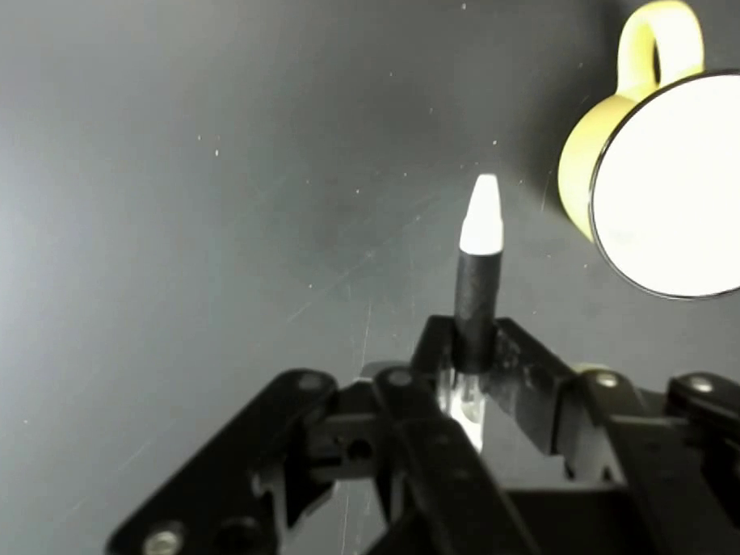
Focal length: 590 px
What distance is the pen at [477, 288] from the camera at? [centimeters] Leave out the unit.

16.0

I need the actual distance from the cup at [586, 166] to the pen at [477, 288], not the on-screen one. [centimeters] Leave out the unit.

14.5

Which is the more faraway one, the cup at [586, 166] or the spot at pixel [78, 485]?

spot at pixel [78, 485]

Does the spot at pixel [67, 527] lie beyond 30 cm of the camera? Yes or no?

yes

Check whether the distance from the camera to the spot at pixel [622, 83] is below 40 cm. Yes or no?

yes

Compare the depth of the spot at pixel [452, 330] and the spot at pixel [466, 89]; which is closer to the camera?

spot at pixel [452, 330]

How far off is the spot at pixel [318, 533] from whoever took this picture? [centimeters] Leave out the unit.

10.4

